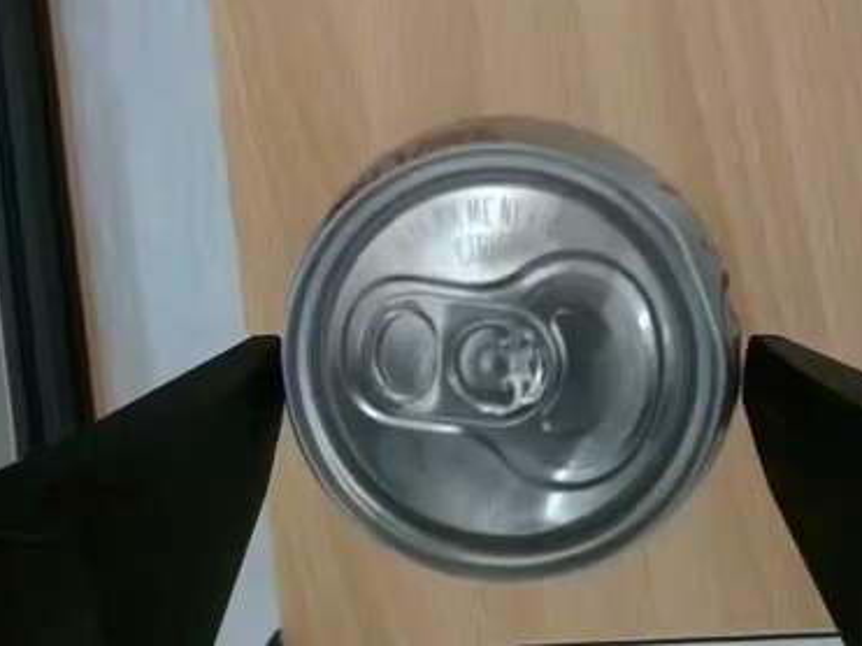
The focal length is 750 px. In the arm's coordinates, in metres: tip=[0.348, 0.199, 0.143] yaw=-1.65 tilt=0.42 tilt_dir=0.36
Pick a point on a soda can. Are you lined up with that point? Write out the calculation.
Soda can: pixel (507, 349)
Where the gripper would land: (508, 366)
Gap right in the image: about 0.002 m
Gap up in the image: about 0.005 m
Image right, in the arm's axes = (cos(yaw), sin(yaw)) = (cos(-1.65), sin(-1.65)) = (-0.079, -0.997)
Image up, in the arm's axes = (-sin(yaw), cos(yaw)) = (0.997, -0.079)
Move = gap right * image right + gap up * image up = 0.002 * (-0.079, -0.997) + 0.005 * (0.997, -0.079) = (0.005, -0.002) m
Goal = tip + move = (0.348, 0.199) + (0.005, -0.002) = (0.353, 0.197) m
Length of the move = sqrt(0.005^2 + (-0.002)^2) = 0.005 m
Lined up (within 0.02 m)? 0.005 < 0.02, so yes
